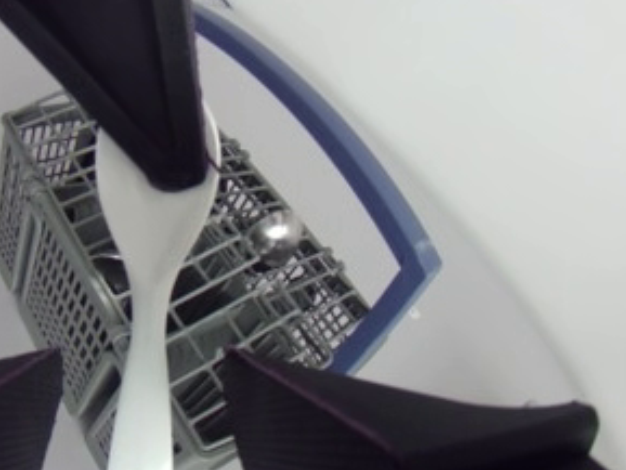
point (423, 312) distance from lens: 550 mm
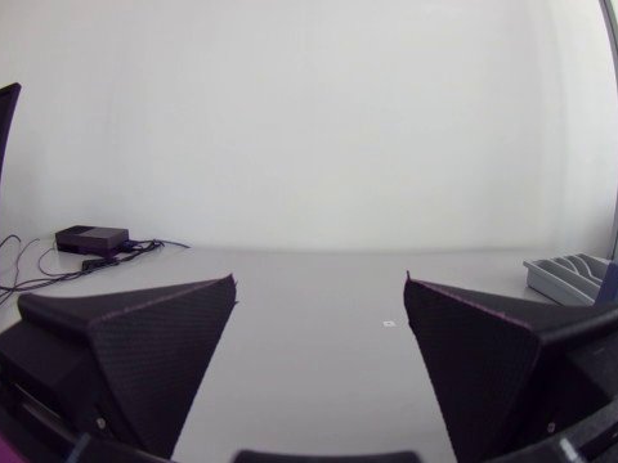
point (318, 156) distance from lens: 763 mm
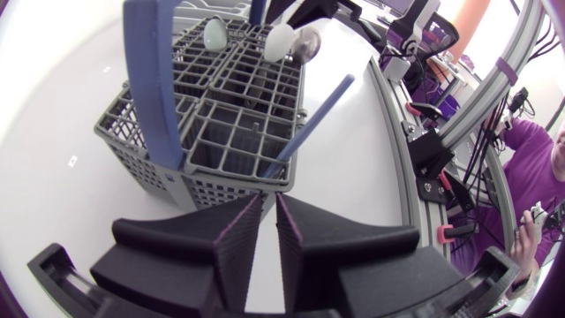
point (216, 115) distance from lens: 143 mm
